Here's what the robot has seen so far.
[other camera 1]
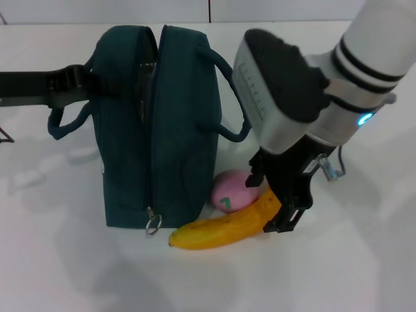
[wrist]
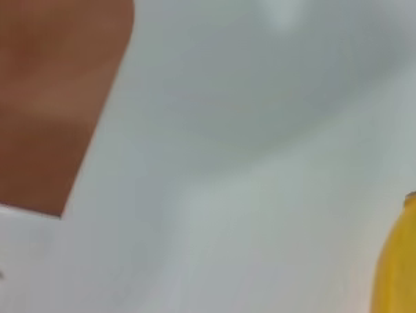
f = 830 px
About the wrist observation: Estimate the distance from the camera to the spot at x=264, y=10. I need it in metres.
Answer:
0.338
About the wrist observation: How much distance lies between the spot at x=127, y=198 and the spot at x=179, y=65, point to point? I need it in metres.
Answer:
0.058
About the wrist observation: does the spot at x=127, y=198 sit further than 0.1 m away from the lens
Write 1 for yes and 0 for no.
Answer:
1
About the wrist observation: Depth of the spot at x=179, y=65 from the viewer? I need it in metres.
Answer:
0.332
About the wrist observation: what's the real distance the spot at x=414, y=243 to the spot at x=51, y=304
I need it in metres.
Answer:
0.129
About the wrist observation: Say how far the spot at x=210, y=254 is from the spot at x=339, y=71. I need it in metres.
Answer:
0.089
